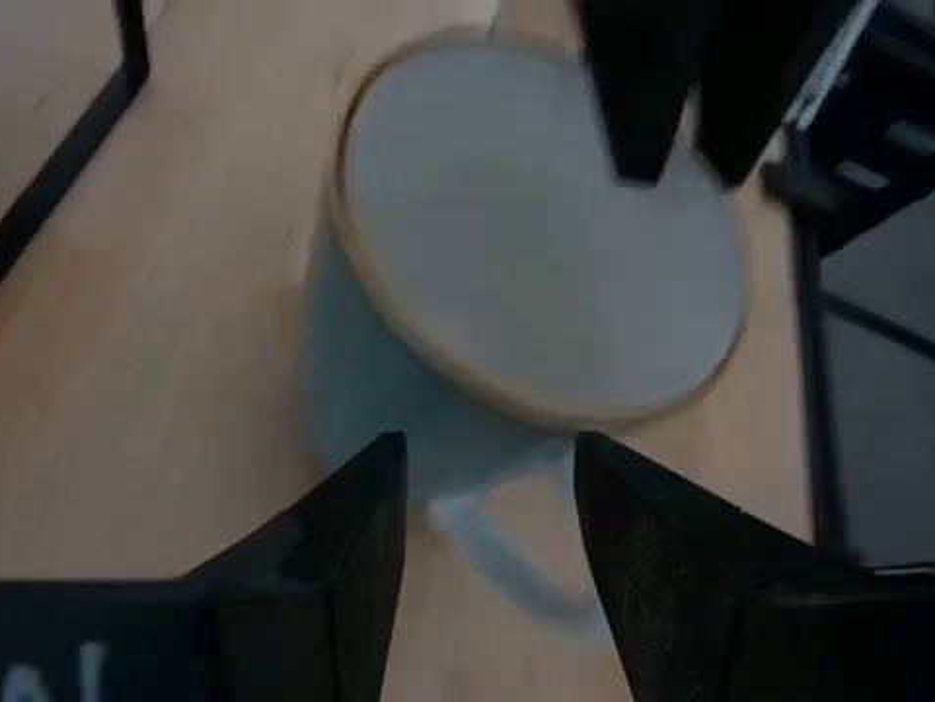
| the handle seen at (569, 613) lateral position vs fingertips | 3.4cm right. |
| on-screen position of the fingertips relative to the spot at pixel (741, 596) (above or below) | Above. |
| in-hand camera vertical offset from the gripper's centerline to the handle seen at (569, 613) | 10.4cm down. |
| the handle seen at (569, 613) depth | 22.1cm. |
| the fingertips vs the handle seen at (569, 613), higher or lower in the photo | Higher. |
